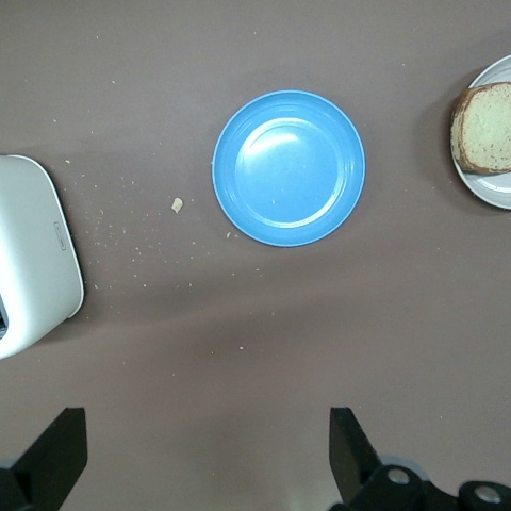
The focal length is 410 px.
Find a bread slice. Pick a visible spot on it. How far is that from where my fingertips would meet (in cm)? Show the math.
Where the fingertips would meet: pixel (209, 415), depth ≈ 16.4 cm
Bread slice: pixel (505, 119), depth ≈ 51.3 cm
Forward = object depth - fingertip depth = 51.3 - 16.4 = 34.9 cm
Right of the fingertips ≈ 34.9 cm
Down from the fingertips ≈ -23.8 cm
Straight-line distance = sqrt(forward^2 + right^2 + down^2) = sqrt(34.9^2 + 34.9^2 + (-23.8)^2) = 54.8 cm
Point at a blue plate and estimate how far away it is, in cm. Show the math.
Position in the image: (290, 153)
Edges: (233, 223), (343, 113)
Span in pixels = sqrt((343 - 233)^2 + (223 - 113)^2) = 156 px
True span ≈ 19.9 cm
Distance from the camera = focal length * true span / span in pixels = 410 * 19.9 / 156 = 52.3 cm
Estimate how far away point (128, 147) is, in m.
0.552
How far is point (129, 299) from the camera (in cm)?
59.4
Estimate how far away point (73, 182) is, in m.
0.561
